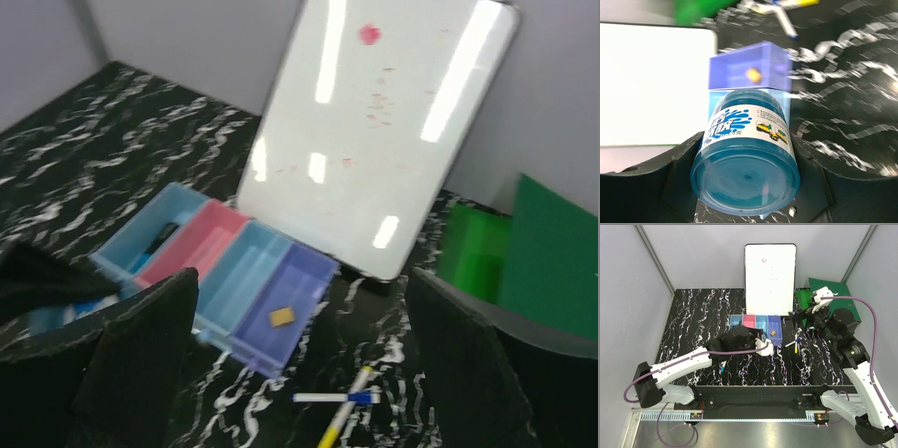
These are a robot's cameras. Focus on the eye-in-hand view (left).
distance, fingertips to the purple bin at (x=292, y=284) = 16.8 in
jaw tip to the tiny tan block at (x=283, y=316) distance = 15.4 in
